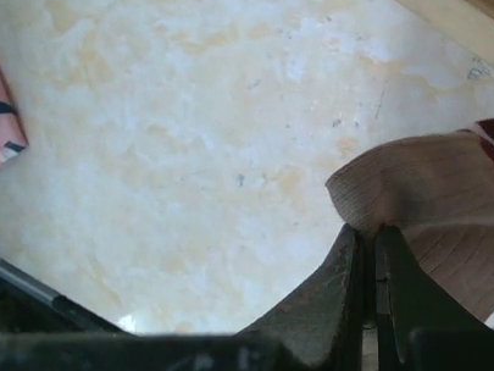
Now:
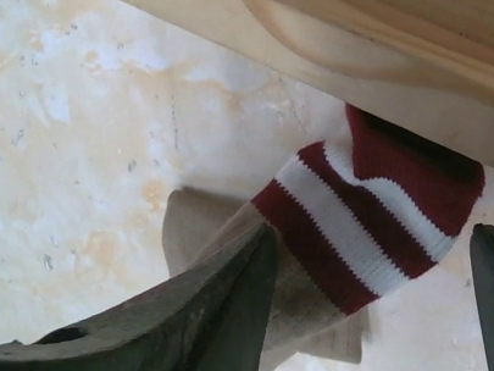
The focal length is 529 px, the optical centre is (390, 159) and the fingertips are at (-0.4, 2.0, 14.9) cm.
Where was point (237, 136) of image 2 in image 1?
[425, 118]
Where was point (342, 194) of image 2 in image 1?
out of view
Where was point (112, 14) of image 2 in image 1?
[362, 16]
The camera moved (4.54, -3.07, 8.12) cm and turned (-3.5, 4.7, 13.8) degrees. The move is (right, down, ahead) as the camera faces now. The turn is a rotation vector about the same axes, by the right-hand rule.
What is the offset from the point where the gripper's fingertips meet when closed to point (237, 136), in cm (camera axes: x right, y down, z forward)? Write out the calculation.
In image 1: (425, 118)
Lens distortion: small
With the camera's turn undone = (425, 118) rotated by (3.5, -4.7, -13.8) degrees = (367, 84)
Parallax in x = 367 - 237 = 130 px
Pixels from centre = 367 - 390 = -23 px
Depth = (focal length * move right - pixels from centre * move ahead) / parallax = (529 * 4.54 - (-23) * 8.12) / 130 = (2401.66 - (-186.76)) / 130 = 2588.42 / 130 = 19.9 cm
Right of the camera = (x - centre x) * depth / focal length = (237 - 390) * 19.9 / 529 = -5.8 cm
Down from the camera = (y - centre y) * depth / focal length = (136 - 159) * 19.9 / 529 = -0.9 cm
Offset = (right, down, depth) - fingertips = (-5.8, -0.9, 19.9) - (-0.4, 2.0, 14.9) = (-5.4, -2.9, 5.0) cm
If I closed now, would that point be between the fingertips? no
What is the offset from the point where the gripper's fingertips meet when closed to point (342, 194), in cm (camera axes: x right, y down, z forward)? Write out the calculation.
In image 1: out of view, so can't triangulate
Estimated depth ~ 14.8 cm
Right of the camera = (x - centre x) * depth / focal length = (342 - 390) * 14.8 / 529 = -1.3 cm
Down from the camera = (y - centre y) * depth / focal length = (194 - 159) * 14.8 / 529 = 1.0 cm
Offset = (right, down, depth) - fingertips = (-1.3, 1.0, 14.8) - (-0.4, 2.0, 14.9) = (-0.9, -1.0, -0.1) cm
If I closed now, would that point be between the fingertips? maybe
